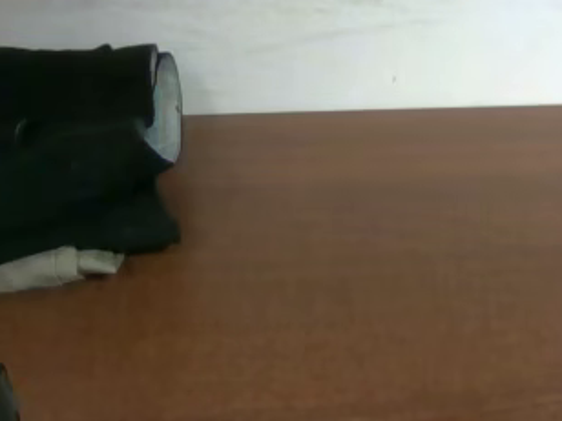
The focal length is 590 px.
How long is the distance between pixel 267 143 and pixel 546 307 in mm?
292

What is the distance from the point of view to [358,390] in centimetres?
31.3

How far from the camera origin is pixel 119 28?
1.888ft

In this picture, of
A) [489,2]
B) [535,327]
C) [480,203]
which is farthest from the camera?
[489,2]

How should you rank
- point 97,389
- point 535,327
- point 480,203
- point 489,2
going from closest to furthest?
point 97,389, point 535,327, point 480,203, point 489,2

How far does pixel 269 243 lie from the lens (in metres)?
0.424

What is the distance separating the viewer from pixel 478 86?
24.37 inches

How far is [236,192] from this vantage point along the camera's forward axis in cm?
48.3

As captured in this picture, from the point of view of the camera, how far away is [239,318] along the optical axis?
361 mm

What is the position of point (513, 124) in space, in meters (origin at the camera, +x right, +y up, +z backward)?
(0.235, 0.087, -0.583)

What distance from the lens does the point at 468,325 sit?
351 millimetres

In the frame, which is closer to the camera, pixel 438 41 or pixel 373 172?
pixel 373 172

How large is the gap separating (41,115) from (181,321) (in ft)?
0.782

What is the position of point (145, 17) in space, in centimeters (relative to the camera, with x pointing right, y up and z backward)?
(-13.1, 18.8, -57.1)

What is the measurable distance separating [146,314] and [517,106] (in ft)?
1.501

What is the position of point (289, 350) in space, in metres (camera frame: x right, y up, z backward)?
(0.005, -0.079, -0.337)

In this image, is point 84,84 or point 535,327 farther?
point 84,84

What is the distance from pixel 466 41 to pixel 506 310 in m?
0.335

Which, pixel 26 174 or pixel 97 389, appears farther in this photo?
pixel 26 174

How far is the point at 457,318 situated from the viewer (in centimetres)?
35.7

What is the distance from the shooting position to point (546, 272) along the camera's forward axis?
1.279 ft

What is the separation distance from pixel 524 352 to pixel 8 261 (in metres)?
0.311

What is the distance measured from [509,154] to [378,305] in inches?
9.84
